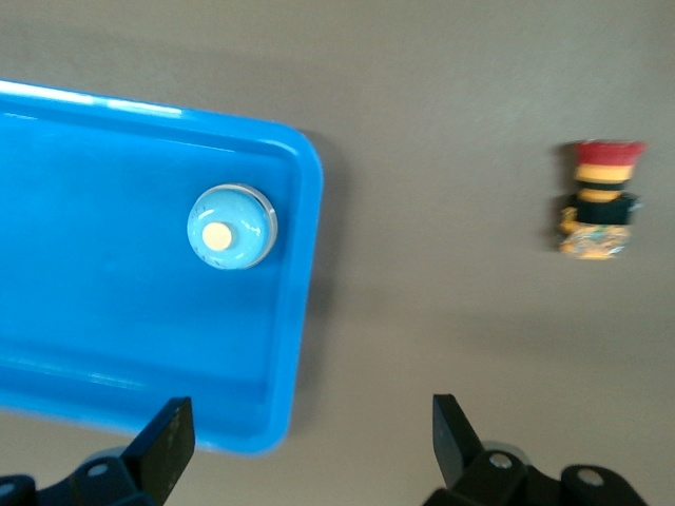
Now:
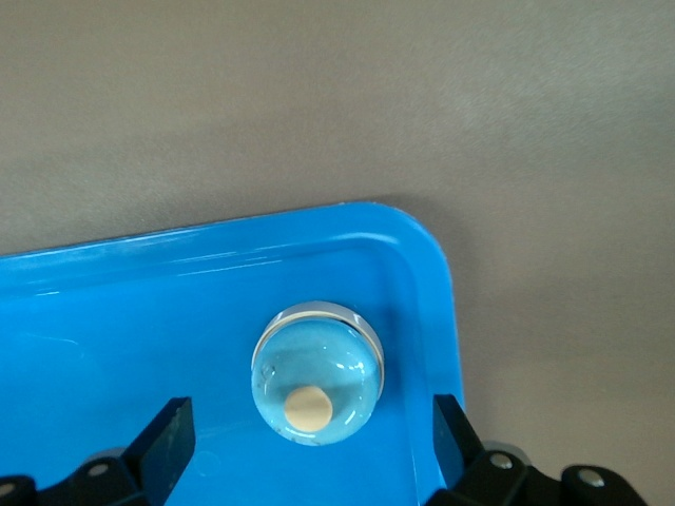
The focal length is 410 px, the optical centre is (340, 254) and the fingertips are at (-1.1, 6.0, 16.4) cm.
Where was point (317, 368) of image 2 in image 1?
[230, 217]
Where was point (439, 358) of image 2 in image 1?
[300, 248]
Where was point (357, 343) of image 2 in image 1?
[261, 215]
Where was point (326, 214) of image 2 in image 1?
[262, 125]
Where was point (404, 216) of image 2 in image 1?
[305, 141]
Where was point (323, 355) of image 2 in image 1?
[237, 212]
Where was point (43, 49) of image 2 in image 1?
out of view
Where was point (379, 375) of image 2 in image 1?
[267, 241]
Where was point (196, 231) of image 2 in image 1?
[181, 110]
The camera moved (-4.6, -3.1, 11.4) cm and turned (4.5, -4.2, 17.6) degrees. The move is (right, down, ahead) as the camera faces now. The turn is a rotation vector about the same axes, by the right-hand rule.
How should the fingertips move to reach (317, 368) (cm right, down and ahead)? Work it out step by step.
Match in image 1: (230, 217)
Lens distortion: small
Corrected for the turn = (230, 217) rotated by (-4.5, 4.2, -17.6) degrees = (260, 279)
Shift in y = 279 - 368 = -89 px
Pixels from centre = 279 - 254 = 25 px
Depth = (focal length * move down - pixels from centre * move ahead) / shift = (410 * (-3.1) - 25 * 11.4) / (-89) = (-1271 - 285) / (-89) = -1556 / (-89) = 17.5 cm
Right of the camera = (x - centre x) * depth / focal length = (317 - 340) * 17.5 / 410 = -1.0 cm
Down from the camera = (y - centre y) * depth / focal length = (368 - 254) * 17.5 / 410 = 4.9 cm
Offset = (right, down, depth) - fingertips = (-1.0, 4.9, 17.5) - (-1.1, 6.0, 16.4) = (0.1, -1.1, 1.1) cm
If I closed now, would that point be between the fingertips? maybe
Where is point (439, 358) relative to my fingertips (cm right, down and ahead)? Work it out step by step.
Match in image 1: (300, 248)
Lens distortion: small
Corrected for the turn = (300, 248) rotated by (-4.5, 4.2, -17.6) degrees = (335, 287)
Shift in x = 335 - 439 = -104 px
Pixels from centre = 335 - 340 = -5 px
Depth = (focal length * move right - pixels from centre * move ahead) / shift = (410 * (-4.6) - (-5) * 11.4) / (-104) = (-1886 - (-57)) / (-104) = -1829 / (-104) = 17.6 cm
Right of the camera = (x - centre x) * depth / focal length = (439 - 340) * 17.6 / 410 = 4.2 cm
Down from the camera = (y - centre y) * depth / focal length = (358 - 254) * 17.6 / 410 = 4.5 cm
Offset = (right, down, depth) - fingertips = (4.2, 4.5, 17.6) - (-1.1, 6.0, 16.4) = (5.3, -1.5, 1.2) cm
If I closed now, would that point be between the fingertips? no
